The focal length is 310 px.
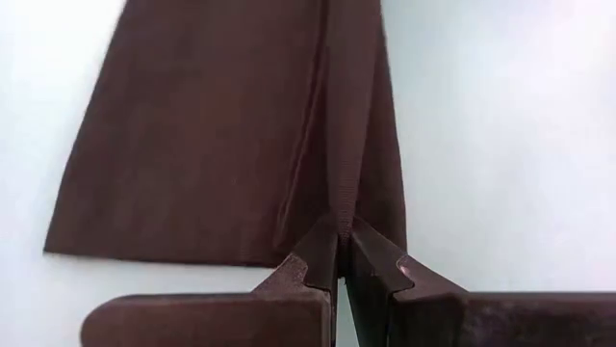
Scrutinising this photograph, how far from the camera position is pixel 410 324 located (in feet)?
0.165

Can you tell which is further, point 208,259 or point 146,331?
point 208,259

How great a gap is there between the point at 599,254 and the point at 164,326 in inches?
6.80

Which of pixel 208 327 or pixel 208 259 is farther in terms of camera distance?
pixel 208 259

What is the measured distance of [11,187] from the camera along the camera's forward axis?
0.143 meters

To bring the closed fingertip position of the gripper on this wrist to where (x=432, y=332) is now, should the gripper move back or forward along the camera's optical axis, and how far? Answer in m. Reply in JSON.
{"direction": "back", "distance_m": 0.067}

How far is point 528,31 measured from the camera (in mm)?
166

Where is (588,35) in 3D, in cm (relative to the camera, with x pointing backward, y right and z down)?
(-16.4, 14.8, -7.5)

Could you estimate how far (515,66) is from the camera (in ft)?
0.526

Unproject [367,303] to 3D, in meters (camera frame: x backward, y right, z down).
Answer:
(-0.074, 0.013, 0.030)

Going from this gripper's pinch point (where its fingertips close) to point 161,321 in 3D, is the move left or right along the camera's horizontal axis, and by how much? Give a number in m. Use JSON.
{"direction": "left", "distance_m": 0.028}

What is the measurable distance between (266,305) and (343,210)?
7.2 centimetres

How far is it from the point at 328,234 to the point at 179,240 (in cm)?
8.6

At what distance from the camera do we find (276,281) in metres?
0.062

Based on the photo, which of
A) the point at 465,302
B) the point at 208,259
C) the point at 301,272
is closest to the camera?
the point at 465,302

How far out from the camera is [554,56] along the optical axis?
16.1 centimetres

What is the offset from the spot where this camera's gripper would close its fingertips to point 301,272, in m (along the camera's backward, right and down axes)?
(0.043, -0.012, 0.001)

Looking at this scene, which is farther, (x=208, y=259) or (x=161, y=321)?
(x=208, y=259)

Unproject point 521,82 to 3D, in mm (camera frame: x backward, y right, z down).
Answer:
(-158, 108, -48)

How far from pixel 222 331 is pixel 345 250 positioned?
0.058 m

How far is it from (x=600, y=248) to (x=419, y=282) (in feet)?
0.419

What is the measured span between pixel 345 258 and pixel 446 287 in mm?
35

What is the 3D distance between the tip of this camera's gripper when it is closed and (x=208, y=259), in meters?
0.068

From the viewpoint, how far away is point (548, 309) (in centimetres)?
3.6

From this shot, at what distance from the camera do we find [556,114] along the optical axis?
15.2cm

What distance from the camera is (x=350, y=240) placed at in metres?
0.088

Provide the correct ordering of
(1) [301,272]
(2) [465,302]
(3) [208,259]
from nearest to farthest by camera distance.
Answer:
(2) [465,302] → (1) [301,272] → (3) [208,259]
